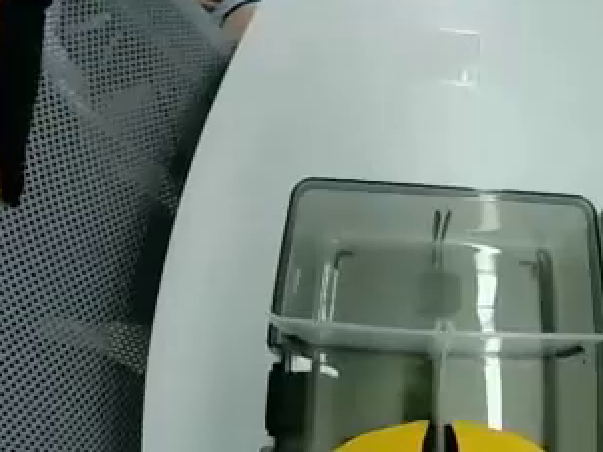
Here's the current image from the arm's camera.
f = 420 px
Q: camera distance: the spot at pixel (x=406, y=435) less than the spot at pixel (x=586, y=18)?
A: Yes
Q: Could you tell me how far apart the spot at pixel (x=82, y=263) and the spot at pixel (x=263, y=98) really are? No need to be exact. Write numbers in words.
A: Fourteen centimetres
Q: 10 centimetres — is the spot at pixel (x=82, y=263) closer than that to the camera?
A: No
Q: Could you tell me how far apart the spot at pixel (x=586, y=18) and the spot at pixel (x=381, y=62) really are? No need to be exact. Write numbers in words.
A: Sixteen centimetres
